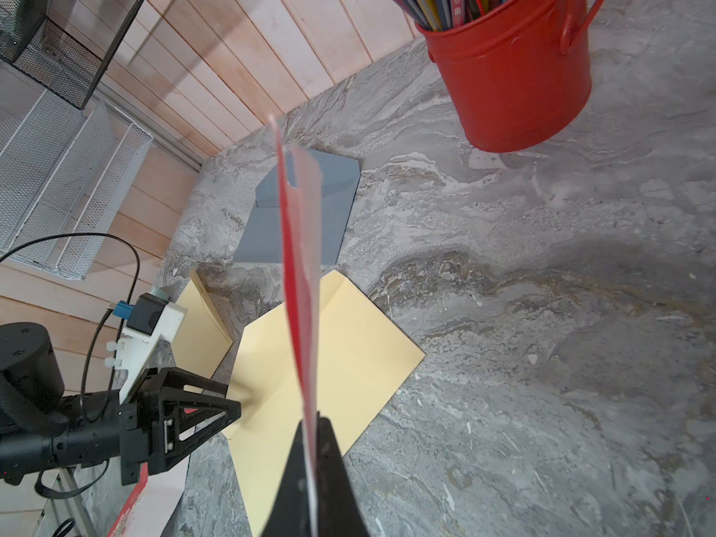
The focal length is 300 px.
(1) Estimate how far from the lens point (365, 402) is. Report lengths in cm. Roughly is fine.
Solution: Approximately 26 cm.
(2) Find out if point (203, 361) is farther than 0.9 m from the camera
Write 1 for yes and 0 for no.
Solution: 0
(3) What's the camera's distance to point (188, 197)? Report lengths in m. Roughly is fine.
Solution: Roughly 0.76 m.
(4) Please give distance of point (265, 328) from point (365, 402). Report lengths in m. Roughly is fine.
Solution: Straight line: 0.17 m.
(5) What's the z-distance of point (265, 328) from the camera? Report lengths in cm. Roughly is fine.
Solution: Its depth is about 37 cm.
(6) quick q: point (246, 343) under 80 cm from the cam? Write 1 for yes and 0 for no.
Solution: 1
